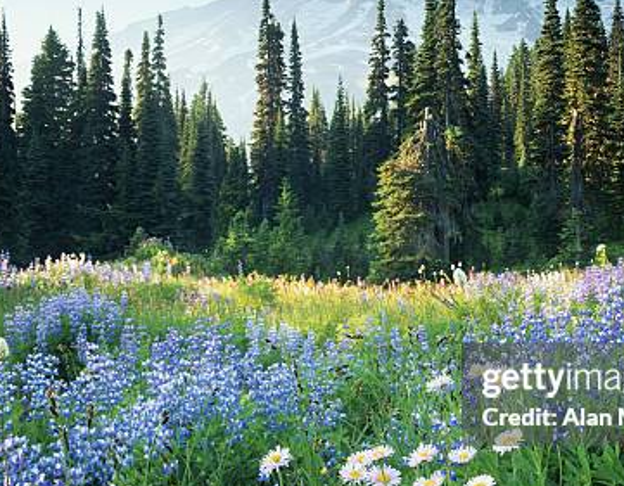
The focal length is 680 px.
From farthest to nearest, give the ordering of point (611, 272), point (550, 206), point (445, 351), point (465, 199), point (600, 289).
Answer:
point (550, 206)
point (465, 199)
point (611, 272)
point (600, 289)
point (445, 351)

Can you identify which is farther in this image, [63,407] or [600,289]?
[600,289]

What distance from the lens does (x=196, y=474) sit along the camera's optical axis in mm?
3730

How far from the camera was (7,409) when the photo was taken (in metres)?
4.04

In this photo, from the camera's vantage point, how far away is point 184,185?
6044cm

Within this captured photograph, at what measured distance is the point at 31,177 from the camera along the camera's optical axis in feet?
152

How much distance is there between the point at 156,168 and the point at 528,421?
5211 centimetres

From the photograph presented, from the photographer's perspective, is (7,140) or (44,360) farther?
(7,140)

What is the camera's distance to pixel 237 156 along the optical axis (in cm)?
6214

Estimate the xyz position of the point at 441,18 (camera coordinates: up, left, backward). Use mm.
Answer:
(12667, -7348, -37856)

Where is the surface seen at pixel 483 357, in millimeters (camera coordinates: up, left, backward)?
(-733, -1103, -4254)

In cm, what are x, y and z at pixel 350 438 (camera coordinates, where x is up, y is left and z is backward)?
(-123, -24, -422)

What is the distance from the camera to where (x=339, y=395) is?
5055 mm

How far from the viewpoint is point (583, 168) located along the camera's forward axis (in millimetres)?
38184

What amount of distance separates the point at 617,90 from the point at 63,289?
4369 cm

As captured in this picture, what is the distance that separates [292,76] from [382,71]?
11.6 metres

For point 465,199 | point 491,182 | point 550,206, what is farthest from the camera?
point 491,182

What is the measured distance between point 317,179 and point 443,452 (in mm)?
67162

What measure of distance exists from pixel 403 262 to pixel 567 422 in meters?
24.1

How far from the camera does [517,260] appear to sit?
124 feet

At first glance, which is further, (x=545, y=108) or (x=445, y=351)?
(x=545, y=108)

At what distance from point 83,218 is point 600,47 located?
35.8 meters

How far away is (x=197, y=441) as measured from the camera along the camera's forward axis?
3.70 meters
